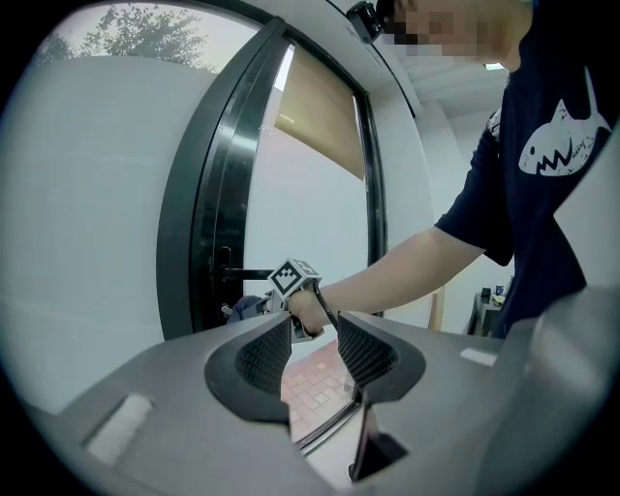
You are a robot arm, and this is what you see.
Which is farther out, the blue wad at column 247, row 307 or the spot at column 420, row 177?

spot at column 420, row 177

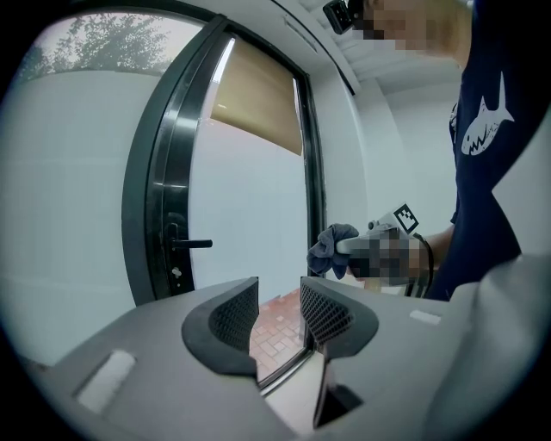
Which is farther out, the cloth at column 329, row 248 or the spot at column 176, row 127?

spot at column 176, row 127

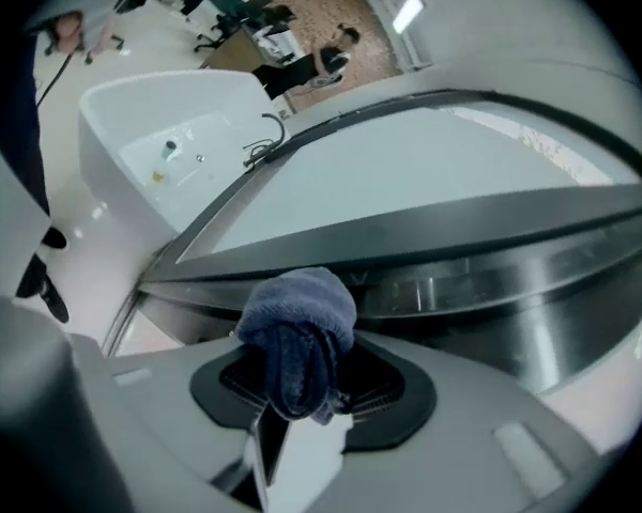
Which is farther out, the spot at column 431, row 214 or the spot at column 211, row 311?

spot at column 211, row 311

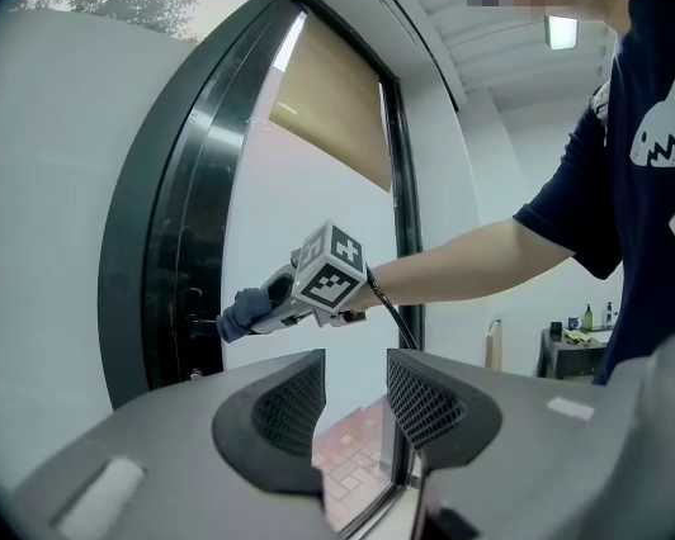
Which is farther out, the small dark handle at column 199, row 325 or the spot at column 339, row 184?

spot at column 339, row 184

